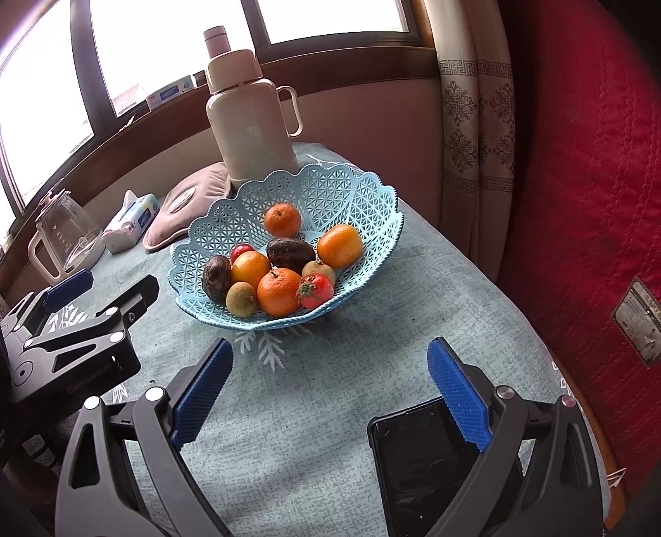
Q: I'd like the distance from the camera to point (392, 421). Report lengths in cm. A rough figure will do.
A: 12
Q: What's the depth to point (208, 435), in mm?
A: 141
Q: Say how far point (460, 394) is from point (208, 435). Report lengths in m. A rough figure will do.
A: 0.17
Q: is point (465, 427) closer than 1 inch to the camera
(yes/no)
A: no
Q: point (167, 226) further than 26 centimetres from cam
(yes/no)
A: yes
